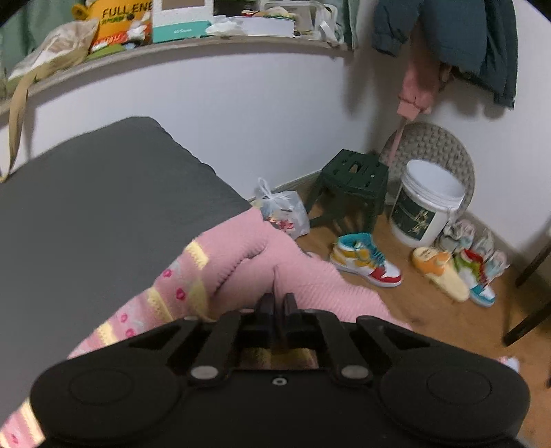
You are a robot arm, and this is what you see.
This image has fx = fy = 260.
The distance from the camera to the point at (302, 241) is 83.1cm.
The distance from the camera to the point at (465, 257) is 74.2cm.
The point at (425, 266) appears at a camera distance of 77.1cm.
Measured from the camera, the closer of the point at (281, 24) and the point at (379, 95) is the point at (281, 24).
From the point at (415, 139) to the point at (281, 24) it is 78.4cm.
The point at (415, 139) has a depth from the camera of 101.1cm.
